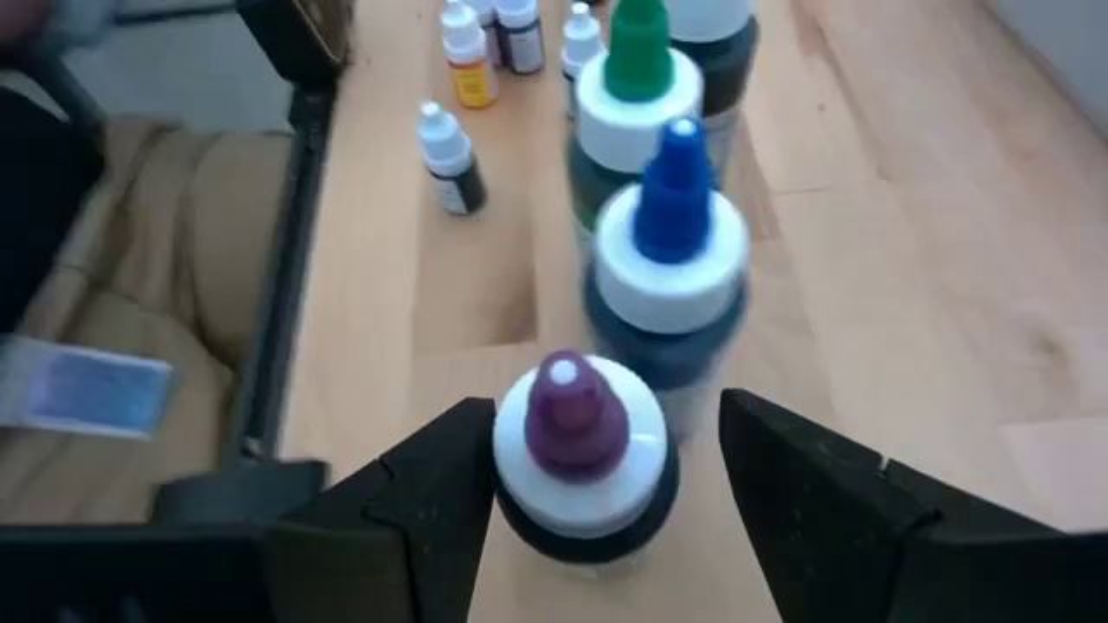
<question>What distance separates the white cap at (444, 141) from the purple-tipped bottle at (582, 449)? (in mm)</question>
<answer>149</answer>
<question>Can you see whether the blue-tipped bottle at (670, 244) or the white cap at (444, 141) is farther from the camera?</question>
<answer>white cap</answer>
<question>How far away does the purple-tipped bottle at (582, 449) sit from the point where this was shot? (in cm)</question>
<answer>8.1</answer>
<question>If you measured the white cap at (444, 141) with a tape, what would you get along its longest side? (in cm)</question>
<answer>2.5</answer>
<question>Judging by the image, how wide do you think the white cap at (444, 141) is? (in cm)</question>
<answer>1.6</answer>
